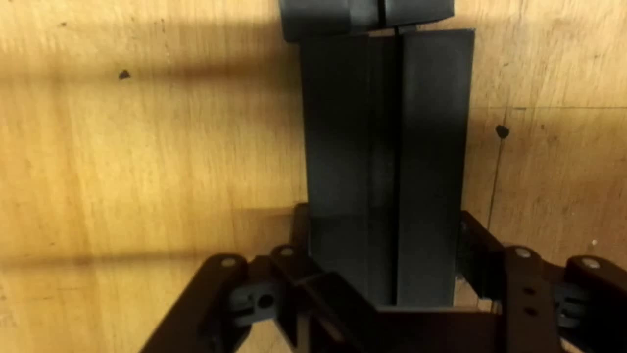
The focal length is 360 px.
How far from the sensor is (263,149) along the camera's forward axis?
0.16m

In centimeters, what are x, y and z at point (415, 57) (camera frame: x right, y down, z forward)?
(3.5, -4.2, 12.5)

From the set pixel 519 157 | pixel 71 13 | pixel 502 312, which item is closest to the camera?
pixel 502 312

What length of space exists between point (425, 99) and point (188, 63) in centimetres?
9.5

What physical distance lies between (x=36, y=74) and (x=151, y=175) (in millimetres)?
60

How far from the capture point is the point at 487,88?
15.4cm

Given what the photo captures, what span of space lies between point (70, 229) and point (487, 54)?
0.20m

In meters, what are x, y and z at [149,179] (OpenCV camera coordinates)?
(-0.074, 0.000, 0.160)

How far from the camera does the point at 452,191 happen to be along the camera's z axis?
14.0cm

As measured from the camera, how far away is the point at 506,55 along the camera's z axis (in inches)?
5.92

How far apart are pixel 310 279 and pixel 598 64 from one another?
0.502 feet

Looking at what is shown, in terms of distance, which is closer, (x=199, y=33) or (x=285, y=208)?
(x=199, y=33)

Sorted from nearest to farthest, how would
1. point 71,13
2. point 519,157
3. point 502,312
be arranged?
1. point 502,312
2. point 71,13
3. point 519,157

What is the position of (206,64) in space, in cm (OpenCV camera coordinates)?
(-4.5, -4.7, 14.8)

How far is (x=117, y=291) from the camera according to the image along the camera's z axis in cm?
17.6

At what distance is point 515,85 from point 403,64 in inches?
2.41

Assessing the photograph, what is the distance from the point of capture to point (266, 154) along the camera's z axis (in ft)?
0.52

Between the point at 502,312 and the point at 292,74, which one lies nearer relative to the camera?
the point at 502,312

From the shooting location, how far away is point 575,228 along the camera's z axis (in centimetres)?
17.4

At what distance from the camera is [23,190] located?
0.16 meters

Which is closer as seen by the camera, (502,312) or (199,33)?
(502,312)

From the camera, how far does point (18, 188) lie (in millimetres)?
160

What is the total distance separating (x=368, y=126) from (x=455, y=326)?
7.2 centimetres
